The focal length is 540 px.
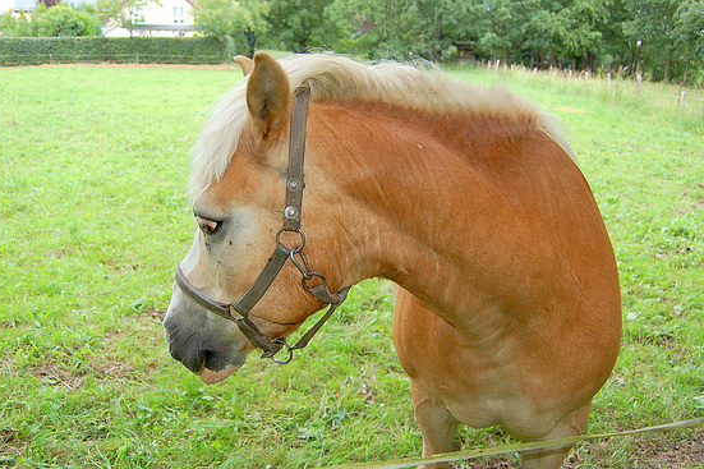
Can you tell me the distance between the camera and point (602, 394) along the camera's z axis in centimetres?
357

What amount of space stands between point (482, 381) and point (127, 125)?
12.9 metres

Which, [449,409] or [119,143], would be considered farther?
[119,143]

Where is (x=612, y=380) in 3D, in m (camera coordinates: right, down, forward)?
(1.81, 1.01, 3.77)

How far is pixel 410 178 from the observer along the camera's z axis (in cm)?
155

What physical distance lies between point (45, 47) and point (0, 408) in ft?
127

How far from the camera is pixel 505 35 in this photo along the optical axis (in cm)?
4112

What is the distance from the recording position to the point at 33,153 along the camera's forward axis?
32.7 ft

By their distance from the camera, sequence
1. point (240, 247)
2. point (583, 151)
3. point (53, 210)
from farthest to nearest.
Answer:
point (583, 151) → point (53, 210) → point (240, 247)

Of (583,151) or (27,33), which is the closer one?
(583,151)

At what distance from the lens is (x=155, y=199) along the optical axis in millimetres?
7625

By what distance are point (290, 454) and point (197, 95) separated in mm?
18724

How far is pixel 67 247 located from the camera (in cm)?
595

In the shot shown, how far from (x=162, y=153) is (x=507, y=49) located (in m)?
37.8

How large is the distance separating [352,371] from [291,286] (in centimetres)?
253

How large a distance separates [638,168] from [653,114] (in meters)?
7.74

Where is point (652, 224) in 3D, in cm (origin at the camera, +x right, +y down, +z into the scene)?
(363, -12, 652)

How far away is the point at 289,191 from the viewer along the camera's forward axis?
1418mm

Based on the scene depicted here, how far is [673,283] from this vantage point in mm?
5046

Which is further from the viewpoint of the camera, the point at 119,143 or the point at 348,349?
the point at 119,143

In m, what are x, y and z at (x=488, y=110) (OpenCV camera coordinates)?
(0.45, -0.41, 1.78)

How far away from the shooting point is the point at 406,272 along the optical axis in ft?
5.34

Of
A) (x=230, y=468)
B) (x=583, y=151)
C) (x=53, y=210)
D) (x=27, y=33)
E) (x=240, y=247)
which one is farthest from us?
(x=27, y=33)
